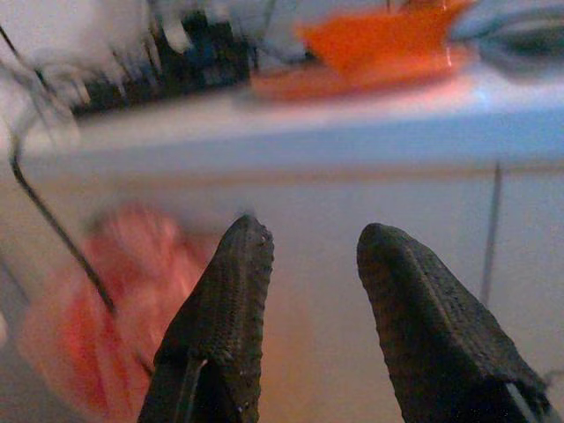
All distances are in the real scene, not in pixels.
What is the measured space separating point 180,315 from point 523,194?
0.255 metres

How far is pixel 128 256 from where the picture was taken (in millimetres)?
362

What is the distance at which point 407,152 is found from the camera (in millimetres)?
249

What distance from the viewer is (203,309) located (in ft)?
0.214

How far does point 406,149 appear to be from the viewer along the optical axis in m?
0.248

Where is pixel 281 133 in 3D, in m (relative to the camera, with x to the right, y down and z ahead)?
(-0.004, -0.060, 0.277)

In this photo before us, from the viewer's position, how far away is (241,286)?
0.228ft

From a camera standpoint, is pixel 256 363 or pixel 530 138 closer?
pixel 256 363

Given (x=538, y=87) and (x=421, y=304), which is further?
(x=538, y=87)

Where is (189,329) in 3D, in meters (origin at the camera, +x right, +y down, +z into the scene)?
(-0.017, 0.021, 0.063)

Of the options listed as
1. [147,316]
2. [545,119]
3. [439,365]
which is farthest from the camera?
[147,316]

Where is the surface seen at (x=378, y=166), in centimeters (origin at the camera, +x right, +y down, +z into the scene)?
(6.8, -3.3, 26.3)

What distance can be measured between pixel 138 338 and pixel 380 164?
287 millimetres

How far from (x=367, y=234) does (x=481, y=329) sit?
40 mm

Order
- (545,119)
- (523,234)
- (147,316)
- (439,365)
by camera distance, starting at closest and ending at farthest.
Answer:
(439,365) → (545,119) → (523,234) → (147,316)

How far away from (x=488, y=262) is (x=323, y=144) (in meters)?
0.167

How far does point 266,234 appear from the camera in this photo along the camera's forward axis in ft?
0.313

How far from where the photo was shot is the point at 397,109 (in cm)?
25.1

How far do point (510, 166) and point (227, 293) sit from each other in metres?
0.232

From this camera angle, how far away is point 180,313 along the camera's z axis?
6.7 centimetres

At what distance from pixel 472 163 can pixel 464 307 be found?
20.3 cm

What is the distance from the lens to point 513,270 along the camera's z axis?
0.289 meters
